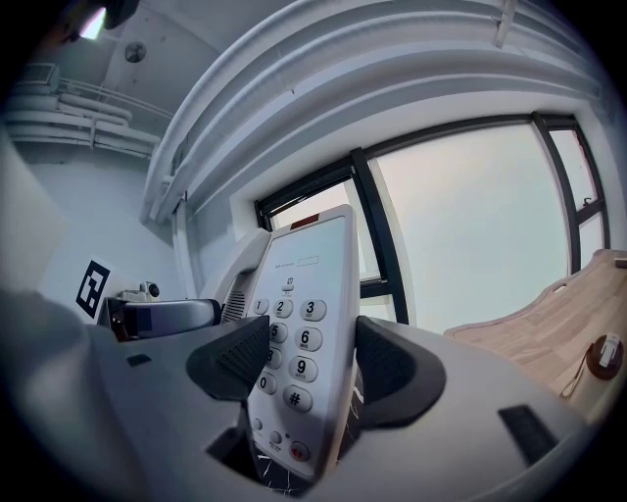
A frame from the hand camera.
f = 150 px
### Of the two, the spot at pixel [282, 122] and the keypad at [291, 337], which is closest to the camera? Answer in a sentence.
The nearer one is the keypad at [291, 337].

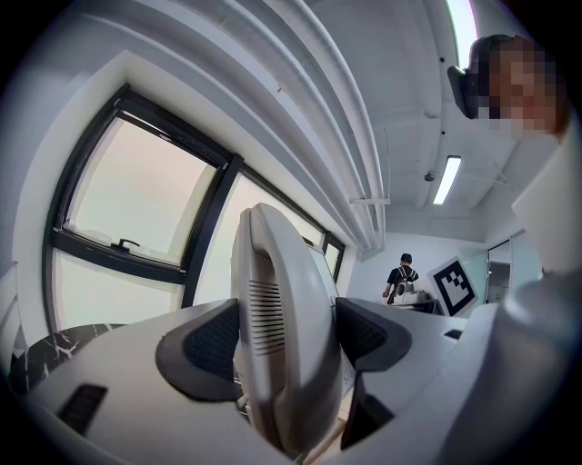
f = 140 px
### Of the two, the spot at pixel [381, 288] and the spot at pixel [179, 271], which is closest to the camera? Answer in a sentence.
The nearer one is the spot at pixel [179, 271].

